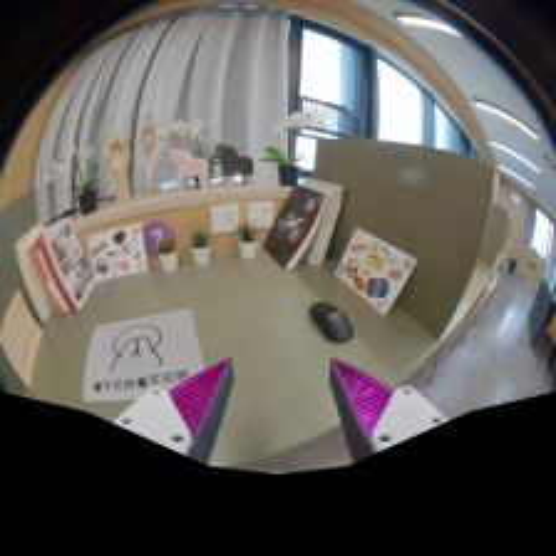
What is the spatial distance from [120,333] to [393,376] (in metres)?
0.536

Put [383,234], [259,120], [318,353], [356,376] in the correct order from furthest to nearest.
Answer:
[259,120] → [383,234] → [318,353] → [356,376]

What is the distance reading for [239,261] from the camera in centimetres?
64.7

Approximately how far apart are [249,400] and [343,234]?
51.7cm

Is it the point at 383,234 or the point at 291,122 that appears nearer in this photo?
the point at 383,234

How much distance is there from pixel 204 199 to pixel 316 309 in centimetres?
44.3

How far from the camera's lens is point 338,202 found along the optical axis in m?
0.574

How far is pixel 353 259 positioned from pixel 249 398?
1.421 feet

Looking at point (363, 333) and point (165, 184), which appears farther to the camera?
point (165, 184)

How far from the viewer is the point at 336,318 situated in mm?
393

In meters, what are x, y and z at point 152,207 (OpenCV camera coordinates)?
(-0.362, -0.202, 0.526)

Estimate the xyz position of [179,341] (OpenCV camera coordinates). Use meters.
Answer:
(-0.183, 0.119, 0.362)

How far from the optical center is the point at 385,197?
447mm

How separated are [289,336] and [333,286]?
8.54 inches

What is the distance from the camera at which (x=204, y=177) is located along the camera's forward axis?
60.5 cm

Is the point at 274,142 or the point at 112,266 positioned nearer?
the point at 112,266

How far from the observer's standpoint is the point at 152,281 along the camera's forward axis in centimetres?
52.9

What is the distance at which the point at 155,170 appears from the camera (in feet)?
2.467

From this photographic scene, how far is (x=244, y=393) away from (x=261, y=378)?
0.038 metres

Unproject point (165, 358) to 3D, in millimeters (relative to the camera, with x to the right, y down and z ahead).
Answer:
(-198, 142, 323)

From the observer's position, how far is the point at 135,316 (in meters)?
0.404

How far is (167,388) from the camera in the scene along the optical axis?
0.900ft

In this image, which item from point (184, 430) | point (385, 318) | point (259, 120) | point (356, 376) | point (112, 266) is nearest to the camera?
point (184, 430)
